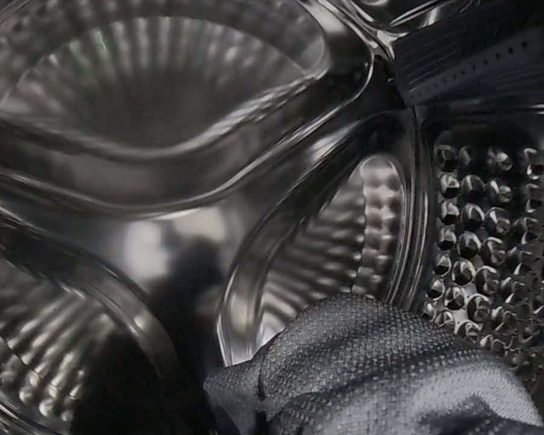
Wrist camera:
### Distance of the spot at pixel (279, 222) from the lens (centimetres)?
24.6cm

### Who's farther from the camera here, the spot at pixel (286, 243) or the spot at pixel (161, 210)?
the spot at pixel (286, 243)

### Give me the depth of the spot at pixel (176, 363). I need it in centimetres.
23.7cm

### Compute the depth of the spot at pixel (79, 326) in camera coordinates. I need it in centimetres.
22.7cm

